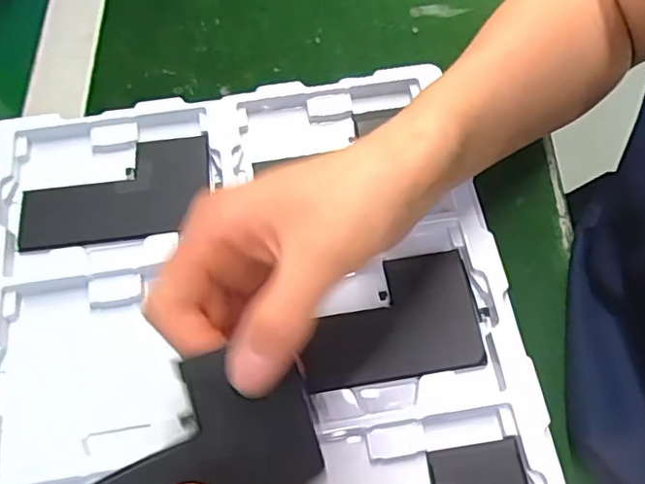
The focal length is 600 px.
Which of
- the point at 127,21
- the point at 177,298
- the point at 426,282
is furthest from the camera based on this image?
the point at 127,21

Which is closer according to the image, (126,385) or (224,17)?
(126,385)

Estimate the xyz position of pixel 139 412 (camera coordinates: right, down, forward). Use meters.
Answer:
(-0.092, 0.085, 0.301)

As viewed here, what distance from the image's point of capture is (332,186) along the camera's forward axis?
0.750 ft

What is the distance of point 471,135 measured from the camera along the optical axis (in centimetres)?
27.1

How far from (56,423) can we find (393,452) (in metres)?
0.17

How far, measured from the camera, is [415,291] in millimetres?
321

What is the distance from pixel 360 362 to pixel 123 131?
0.671ft

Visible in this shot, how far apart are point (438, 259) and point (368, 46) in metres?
0.17

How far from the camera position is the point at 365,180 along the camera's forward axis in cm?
23.0

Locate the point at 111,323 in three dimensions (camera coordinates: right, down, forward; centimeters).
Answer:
(-11.3, 4.4, 32.3)

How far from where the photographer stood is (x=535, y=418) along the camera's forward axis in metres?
0.28

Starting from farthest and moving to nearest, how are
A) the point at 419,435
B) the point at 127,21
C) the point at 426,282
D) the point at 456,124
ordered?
the point at 127,21
the point at 426,282
the point at 419,435
the point at 456,124

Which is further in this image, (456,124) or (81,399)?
(81,399)

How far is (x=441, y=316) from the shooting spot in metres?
0.32

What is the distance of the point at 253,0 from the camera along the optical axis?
0.43 metres

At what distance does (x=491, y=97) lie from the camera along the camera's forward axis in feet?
0.90

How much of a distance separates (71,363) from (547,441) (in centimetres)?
24.1

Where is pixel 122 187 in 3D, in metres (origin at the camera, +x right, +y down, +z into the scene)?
(-0.118, -0.032, 0.354)

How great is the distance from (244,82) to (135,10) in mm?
103

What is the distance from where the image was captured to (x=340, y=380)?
298 millimetres

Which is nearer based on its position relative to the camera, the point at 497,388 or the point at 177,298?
the point at 177,298
